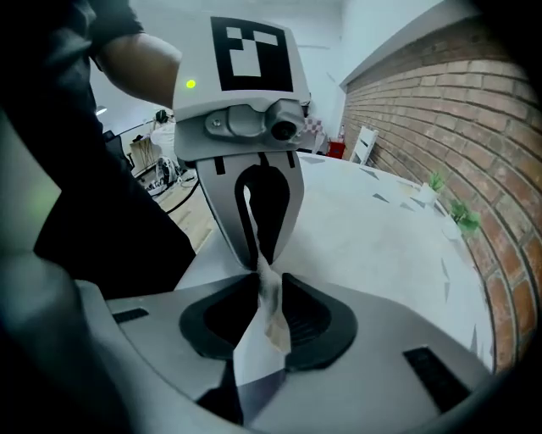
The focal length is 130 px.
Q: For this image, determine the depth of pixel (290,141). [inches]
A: 4.4 inches.
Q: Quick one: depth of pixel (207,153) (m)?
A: 0.094 meters.
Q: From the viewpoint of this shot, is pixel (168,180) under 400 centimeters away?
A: Yes.
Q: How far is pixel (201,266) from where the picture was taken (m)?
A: 0.135 meters.
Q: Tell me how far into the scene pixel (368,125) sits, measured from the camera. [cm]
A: 83.1 centimeters.
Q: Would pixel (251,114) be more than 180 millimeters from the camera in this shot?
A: No.
